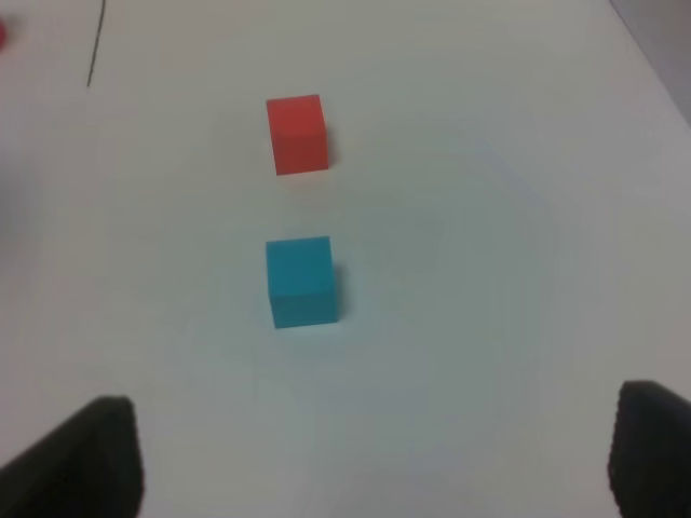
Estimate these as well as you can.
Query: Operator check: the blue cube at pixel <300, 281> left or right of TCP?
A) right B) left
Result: B
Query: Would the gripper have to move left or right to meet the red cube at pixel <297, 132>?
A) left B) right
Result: A
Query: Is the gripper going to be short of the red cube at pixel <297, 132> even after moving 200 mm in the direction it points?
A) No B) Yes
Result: B
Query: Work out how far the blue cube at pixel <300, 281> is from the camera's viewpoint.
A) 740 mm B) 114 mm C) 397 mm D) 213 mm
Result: C
